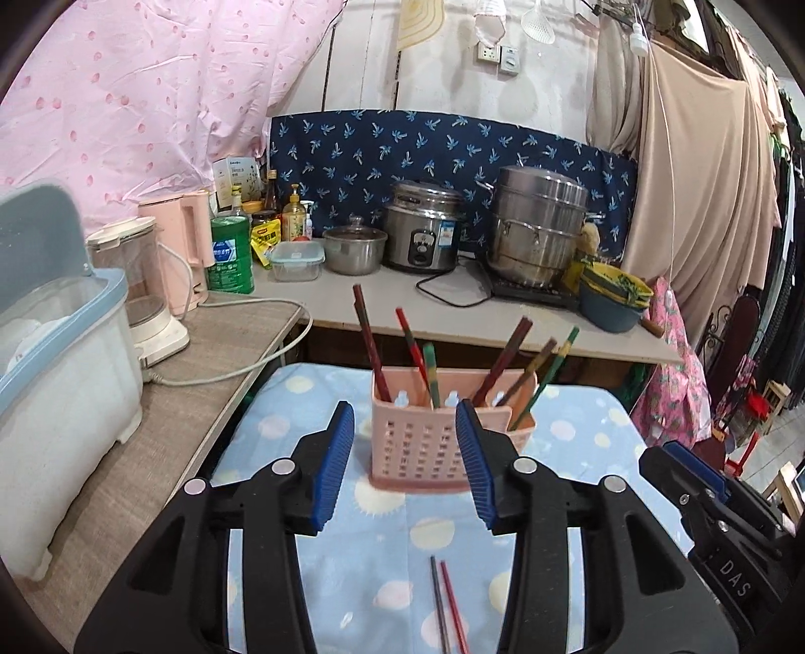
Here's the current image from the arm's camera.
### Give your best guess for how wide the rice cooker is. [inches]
It's about 8.9 inches across.

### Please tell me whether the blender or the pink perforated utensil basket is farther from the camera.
I think the blender.

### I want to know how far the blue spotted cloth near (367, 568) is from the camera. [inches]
Somewhere near 9.7 inches.

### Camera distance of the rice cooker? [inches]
Estimated at 32.1 inches.

